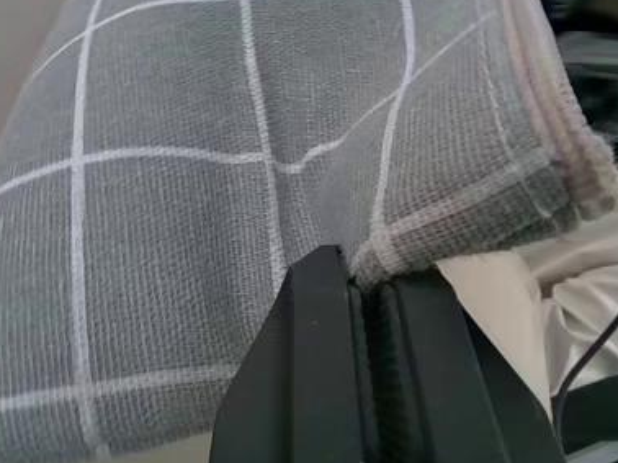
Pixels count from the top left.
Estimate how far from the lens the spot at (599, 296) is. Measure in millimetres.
About 867 millimetres.

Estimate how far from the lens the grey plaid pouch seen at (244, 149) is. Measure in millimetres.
About 125 millimetres.

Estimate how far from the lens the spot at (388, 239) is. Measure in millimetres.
About 78 millimetres.

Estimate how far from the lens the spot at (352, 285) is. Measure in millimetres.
About 78 millimetres.

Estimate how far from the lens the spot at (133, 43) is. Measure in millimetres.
About 145 millimetres.

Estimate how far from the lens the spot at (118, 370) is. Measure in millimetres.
About 99 millimetres.

